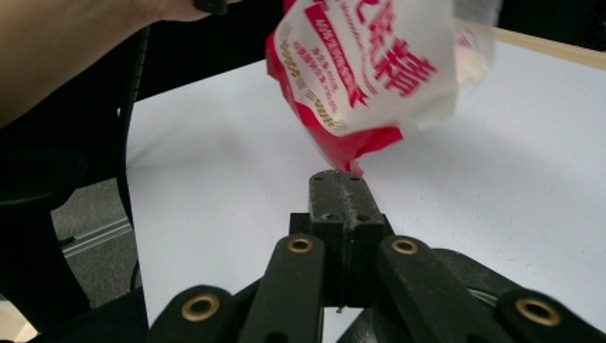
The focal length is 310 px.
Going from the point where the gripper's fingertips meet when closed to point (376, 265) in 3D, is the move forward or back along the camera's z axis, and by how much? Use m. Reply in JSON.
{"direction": "back", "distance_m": 0.039}

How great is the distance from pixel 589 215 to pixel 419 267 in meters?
0.226

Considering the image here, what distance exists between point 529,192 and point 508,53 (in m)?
0.251

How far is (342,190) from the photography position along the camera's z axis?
0.100 metres

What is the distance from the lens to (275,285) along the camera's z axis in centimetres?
6.0

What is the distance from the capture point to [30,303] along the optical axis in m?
0.376

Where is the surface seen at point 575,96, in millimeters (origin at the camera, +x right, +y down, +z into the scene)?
(274, -76, 309)

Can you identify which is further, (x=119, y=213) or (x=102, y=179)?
(x=119, y=213)

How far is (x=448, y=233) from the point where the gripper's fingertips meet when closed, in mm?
143

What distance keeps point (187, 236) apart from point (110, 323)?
0.133m

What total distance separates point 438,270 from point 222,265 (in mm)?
189

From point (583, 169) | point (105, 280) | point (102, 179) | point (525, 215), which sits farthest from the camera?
point (102, 179)

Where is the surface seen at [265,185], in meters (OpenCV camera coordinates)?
(-0.033, 0.011, 0.279)

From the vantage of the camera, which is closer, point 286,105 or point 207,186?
point 207,186

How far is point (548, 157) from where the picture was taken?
0.831ft

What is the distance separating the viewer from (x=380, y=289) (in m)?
0.074

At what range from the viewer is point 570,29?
118.2cm

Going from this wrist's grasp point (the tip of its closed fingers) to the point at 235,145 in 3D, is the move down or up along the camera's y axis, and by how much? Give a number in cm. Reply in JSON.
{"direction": "up", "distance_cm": 3.7}

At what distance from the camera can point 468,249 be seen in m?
0.205

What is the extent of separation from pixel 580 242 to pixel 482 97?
18.1 cm

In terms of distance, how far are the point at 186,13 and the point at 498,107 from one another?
12.00 inches

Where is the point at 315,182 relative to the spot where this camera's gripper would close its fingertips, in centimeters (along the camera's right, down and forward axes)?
(-0.4, -0.5, -0.2)

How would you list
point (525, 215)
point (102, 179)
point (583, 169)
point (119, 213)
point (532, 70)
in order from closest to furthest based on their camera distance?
point (525, 215) < point (583, 169) < point (532, 70) < point (102, 179) < point (119, 213)

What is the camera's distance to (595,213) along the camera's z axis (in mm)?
210

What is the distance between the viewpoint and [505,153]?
0.867 feet

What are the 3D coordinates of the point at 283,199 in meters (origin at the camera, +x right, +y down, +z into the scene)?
(-0.015, 0.023, 0.263)

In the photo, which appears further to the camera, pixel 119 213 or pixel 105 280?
pixel 119 213
